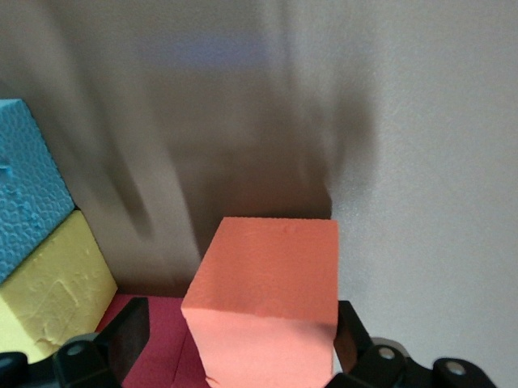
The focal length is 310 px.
> What left/right and up/down correction puts the light blue block at <36, 202> dead ahead of the jaws? I need it in mm. A rough figure will do. Answer in JSON. Positive means left and down.
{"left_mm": 92, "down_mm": -62}
> gripper cam: up or down to line up with the orange block at <260, 306>? Answer in JSON.
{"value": "up"}
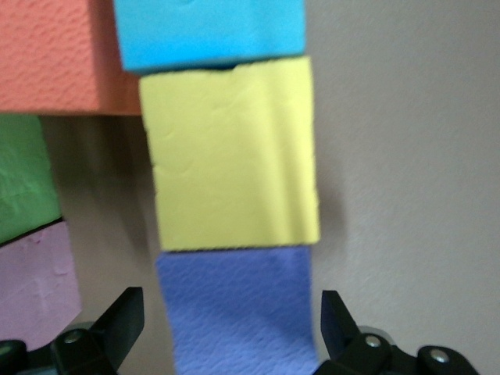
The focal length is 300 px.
> What left/right and up/down correction puts the pebbled orange block at <61, 66> dead ahead of the jaws? I need it in mm. A rough figure will do. Answer in JSON. Count left and down as positive.
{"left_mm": 52, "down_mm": -108}
> gripper cam: up or down to line up with the light blue block at <164, 34>? Answer in JSON.
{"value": "up"}
